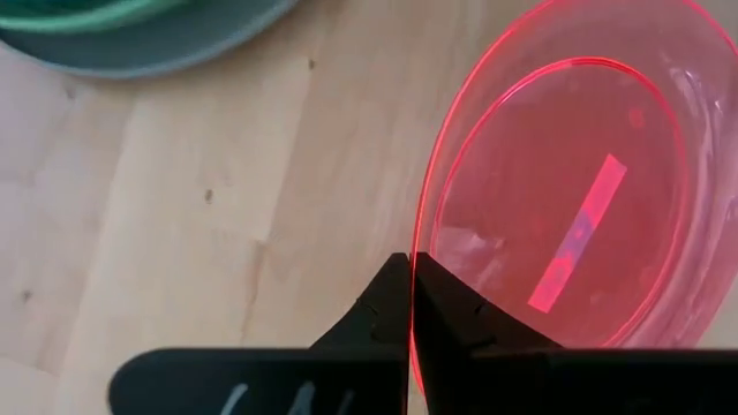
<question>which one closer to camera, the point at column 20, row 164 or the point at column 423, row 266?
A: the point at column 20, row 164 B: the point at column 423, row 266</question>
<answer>B</answer>
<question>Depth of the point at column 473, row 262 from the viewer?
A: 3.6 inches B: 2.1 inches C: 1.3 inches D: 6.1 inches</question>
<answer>D</answer>
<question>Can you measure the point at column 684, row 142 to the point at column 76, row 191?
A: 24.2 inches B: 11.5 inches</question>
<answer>B</answer>
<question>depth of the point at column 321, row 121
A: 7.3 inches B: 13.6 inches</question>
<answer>A</answer>
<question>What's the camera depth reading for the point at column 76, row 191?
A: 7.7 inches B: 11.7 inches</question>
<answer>A</answer>
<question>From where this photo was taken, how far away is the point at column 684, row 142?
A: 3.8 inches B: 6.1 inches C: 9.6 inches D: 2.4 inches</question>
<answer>B</answer>
